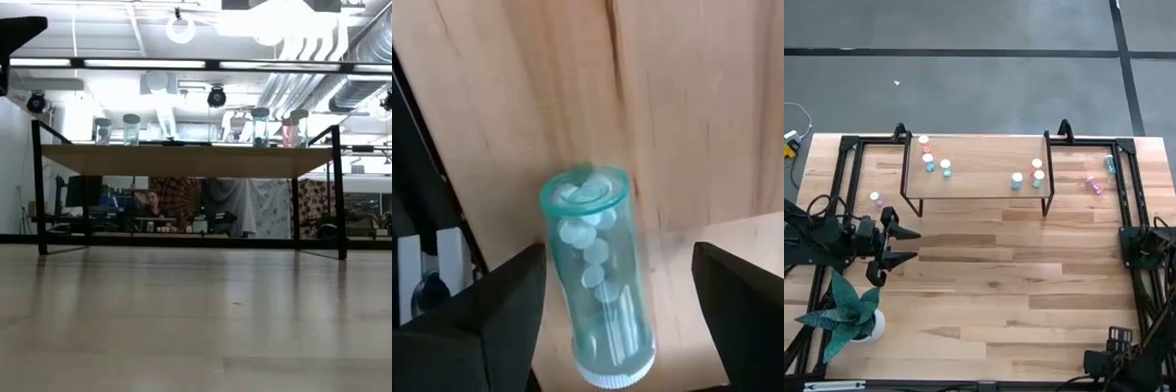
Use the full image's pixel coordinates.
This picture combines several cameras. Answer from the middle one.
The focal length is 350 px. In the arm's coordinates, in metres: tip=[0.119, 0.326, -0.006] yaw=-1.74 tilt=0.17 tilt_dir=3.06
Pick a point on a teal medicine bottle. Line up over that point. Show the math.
Teal medicine bottle: at (599, 276)
Going straight down, the gripper lands at: (625, 255)
Error right in the image ~ -0.009 m
Error up in the image ~ 0.005 m, ignoring height (the point only appears below the landing spot because of the viewpoint)
Image right, in the arm's axes = (cos(yaw), sin(yaw)) = (cos(-1.74), sin(-1.74)) = (-0.168, -0.986)
Image up, in the arm's axes = (-sin(yaw), cos(yaw)) = (0.986, -0.168)
Move = error right * image right + error up * image up = -0.009 * (-0.168, -0.986) + 0.005 * (0.986, -0.168) = (0.006, 0.008) m
New position = tip + move = (0.119, 0.326) + (0.006, 0.008) = (0.125, 0.334) m
Distance to move = sqrt(0.006**2 + 0.008**2) = 0.010 m
Lined up before the move (within 0.02 m)? 0.010 < 0.02, so yes
